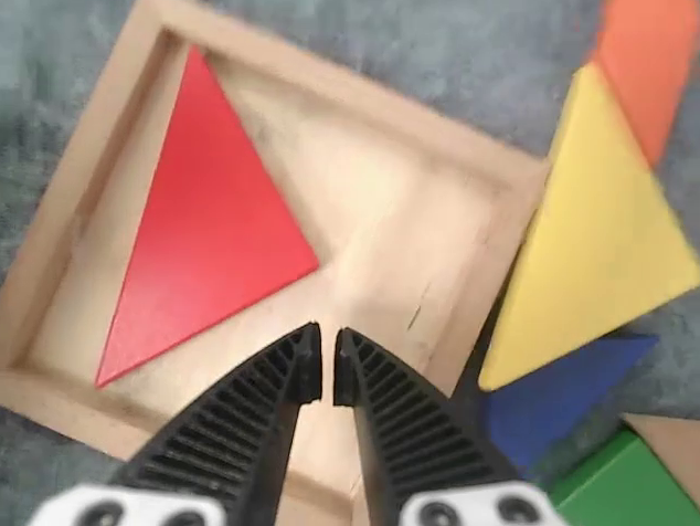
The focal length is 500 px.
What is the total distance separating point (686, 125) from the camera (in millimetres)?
152

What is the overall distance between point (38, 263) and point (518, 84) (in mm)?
147

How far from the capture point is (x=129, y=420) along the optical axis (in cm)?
14.2

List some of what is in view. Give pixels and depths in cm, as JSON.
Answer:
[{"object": "square wooden tray", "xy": [490, 251], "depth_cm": 14.2}, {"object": "yellow triangle", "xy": [604, 245], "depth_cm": 14.0}, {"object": "red triangle", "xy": [208, 233], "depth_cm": 14.4}]

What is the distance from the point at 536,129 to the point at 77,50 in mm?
138

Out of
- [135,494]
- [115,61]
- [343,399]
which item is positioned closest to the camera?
[135,494]

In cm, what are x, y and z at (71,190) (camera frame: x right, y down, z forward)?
(-7.7, -2.0, 13.8)

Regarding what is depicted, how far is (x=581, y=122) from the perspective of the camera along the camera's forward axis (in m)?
0.142

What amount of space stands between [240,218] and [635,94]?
0.119 m

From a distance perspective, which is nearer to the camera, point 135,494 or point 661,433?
point 135,494

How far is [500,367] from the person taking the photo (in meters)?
0.138

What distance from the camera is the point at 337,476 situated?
145 millimetres

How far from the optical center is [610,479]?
0.476 feet

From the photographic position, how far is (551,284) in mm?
139

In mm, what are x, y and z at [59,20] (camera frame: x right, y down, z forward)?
(-86, -72, 147)

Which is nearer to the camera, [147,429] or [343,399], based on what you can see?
[343,399]

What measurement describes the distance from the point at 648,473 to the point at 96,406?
158 millimetres

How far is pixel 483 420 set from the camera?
0.148 m
